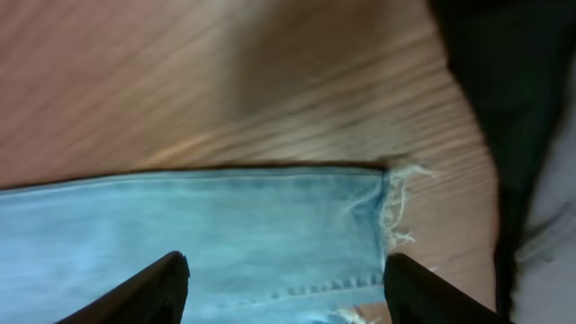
Q1. Quick one: depth of pixel column 87, row 301?
[A] 270 millimeters
[B] 140 millimeters
A1. [A] 270 millimeters

Q2. Quick one: depth of the frayed hem at pixel column 391, row 207?
[A] 198 millimeters
[B] 362 millimeters
A2. [A] 198 millimeters

Q3. Quick one: depth of the black garment at pixel column 513, row 90?
[A] 36 millimeters
[B] 54 millimeters
[C] 83 millimeters
[D] 126 millimeters
A3. [D] 126 millimeters

Q4. Quick one: depth of pixel column 475, row 247?
[A] 98 millimeters
[B] 215 millimeters
A4. [B] 215 millimeters

Q5. Quick one: depth of pixel column 528, row 238?
[A] 81 millimeters
[B] 167 millimeters
A5. [B] 167 millimeters

Q6. Quick one: depth of pixel column 30, row 44?
[A] 149 millimeters
[B] 263 millimeters
[C] 85 millimeters
A6. [A] 149 millimeters

Q7. If I'm looking through this camera, how far away is pixel column 198, row 140?
[A] 249 millimeters
[B] 176 millimeters
A7. [B] 176 millimeters

Q8. If I'm looking through this camera, how far away is pixel column 111, row 255?
[A] 234 millimeters
[B] 464 millimeters
[C] 330 millimeters
[D] 166 millimeters
A8. [A] 234 millimeters

